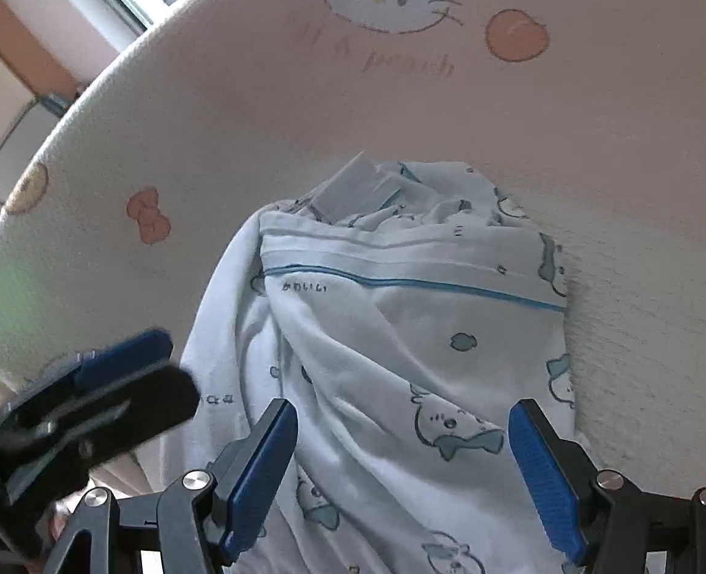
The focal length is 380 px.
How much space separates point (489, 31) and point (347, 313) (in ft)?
1.042

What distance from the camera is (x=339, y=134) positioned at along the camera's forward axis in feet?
1.281

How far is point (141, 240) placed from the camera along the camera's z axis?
0.975 ft

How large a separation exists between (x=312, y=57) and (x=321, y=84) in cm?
3.6

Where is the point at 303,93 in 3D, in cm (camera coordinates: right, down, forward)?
(-6.1, -21.4, 37.5)

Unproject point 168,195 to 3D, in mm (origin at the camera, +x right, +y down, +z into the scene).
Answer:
(-172, -84, 309)

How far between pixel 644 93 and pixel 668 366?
0.707ft

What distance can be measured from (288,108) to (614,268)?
34.6 cm

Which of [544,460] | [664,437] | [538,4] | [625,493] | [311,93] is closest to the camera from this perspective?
[625,493]

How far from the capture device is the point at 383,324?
0.159 m

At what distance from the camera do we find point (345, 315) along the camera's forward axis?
0.537 ft

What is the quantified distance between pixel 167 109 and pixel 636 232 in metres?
0.402

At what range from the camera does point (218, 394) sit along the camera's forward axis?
0.506 ft

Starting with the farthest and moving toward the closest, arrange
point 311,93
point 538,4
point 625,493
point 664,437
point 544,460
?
point 311,93
point 538,4
point 664,437
point 544,460
point 625,493

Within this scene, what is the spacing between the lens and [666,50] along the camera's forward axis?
17.8 cm

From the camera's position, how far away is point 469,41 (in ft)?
0.998

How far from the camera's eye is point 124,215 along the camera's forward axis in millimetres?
285

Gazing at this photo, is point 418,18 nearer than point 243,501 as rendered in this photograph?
No

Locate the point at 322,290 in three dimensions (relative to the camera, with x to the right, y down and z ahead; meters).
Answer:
(-0.014, 0.002, 0.171)

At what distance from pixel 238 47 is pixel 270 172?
144 millimetres

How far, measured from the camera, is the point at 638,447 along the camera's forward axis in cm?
14.8

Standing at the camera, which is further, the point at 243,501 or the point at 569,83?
the point at 569,83

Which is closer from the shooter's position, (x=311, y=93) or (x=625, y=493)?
(x=625, y=493)
